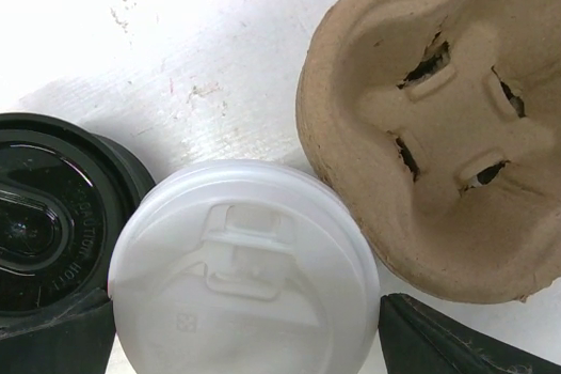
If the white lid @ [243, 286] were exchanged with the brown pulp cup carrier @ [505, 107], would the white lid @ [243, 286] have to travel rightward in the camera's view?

yes

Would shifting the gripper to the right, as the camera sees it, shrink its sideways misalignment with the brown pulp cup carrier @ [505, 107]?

yes

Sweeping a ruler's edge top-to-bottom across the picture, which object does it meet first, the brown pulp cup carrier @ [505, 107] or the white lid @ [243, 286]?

the brown pulp cup carrier

